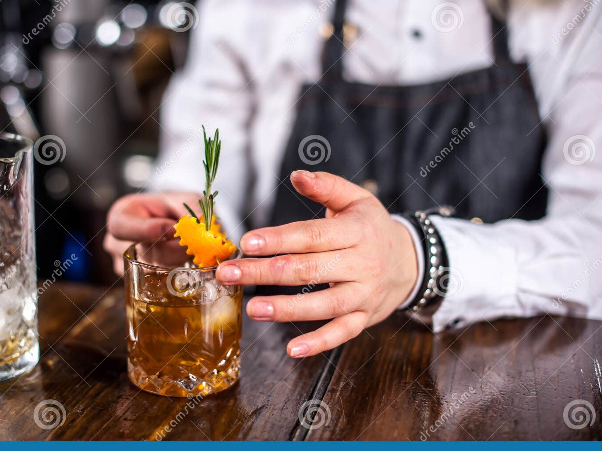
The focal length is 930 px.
[request] Can you tell me whether the amber cocktail drink or the black beaded bracelet is closer to the camera?
[reply] amber cocktail drink
[request] Estimate how far from the lens the orange peel garnish is. Report lengths in m. A rough figure will do. Number only.
[reply] 0.59
[request] Give me the depth of the rosemary sprig. Report lengths in m. A rough figure will do. Number only.
[reply] 0.62
[request] Estimate the real-world distance between the black beaded bracelet @ (431, 262) and the rosemary sprig @ (208, 177). Report lengths in m. A rough figure will do. Number only.
[reply] 0.19
[request] What's the depth to the spot at (512, 191), in m? A rough figure will do. Number only.
[reply] 0.91
[request] what is distance of the spot at (392, 175) to the camera
Report lengths in m. A rough figure will do. Number only.
[reply] 0.94
[request] From where this photo was taken, how far away is the spot at (449, 147), in m? A rough figure will do. Number only.
[reply] 0.92
